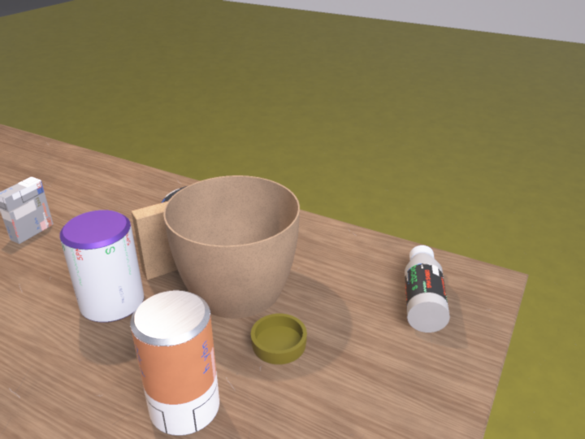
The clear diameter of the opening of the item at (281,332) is 5 cm.
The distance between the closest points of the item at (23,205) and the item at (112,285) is 16 cm.
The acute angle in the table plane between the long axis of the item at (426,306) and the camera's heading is 7 deg.
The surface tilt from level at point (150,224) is 90 deg.
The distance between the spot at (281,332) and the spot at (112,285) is 19 cm.
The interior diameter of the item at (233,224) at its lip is 15 cm.
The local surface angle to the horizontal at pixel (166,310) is 0 deg.
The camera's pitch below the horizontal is 33 deg.
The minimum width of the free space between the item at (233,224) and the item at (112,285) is 4 cm.
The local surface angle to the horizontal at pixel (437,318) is 90 deg.
